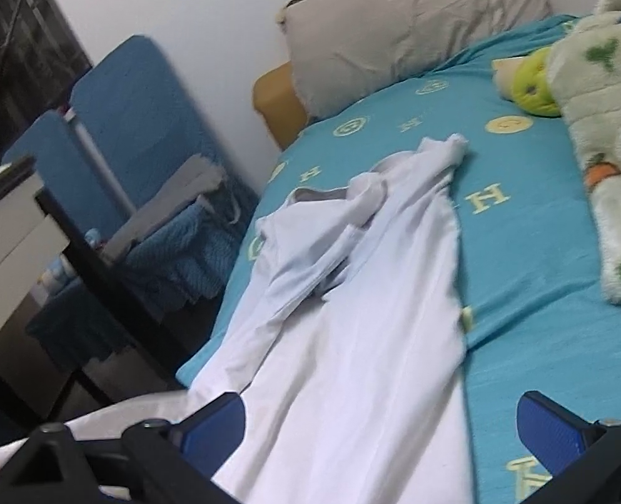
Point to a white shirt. x=368, y=300
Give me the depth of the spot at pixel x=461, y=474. 23.9 cm
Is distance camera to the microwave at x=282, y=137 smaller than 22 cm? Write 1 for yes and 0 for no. No microwave in view, so I can't say.
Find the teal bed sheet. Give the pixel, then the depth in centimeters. x=550, y=288, 31.8 cm
